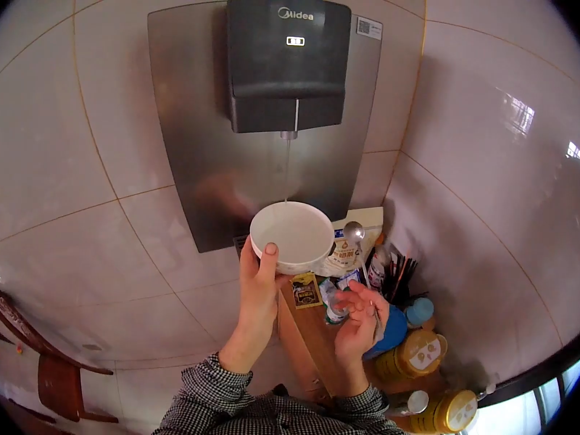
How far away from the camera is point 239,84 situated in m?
0.207

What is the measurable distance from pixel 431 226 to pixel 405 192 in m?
0.138

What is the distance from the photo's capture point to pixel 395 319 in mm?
500

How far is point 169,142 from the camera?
0.255m

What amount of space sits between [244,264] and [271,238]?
0.074 m

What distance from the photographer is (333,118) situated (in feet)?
0.869

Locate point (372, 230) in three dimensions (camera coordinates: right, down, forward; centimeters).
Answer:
(25.0, 4.1, 64.4)

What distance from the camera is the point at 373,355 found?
1.560ft

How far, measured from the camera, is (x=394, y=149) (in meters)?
0.577

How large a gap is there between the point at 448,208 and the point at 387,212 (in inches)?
9.73

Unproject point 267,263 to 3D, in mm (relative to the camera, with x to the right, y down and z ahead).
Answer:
(-30, 62, 299)

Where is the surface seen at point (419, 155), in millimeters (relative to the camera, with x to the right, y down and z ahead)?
(360, -167, 525)

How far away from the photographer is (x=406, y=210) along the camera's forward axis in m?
0.640

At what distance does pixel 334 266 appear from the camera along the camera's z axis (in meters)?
0.730

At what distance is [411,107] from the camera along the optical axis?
48.9cm
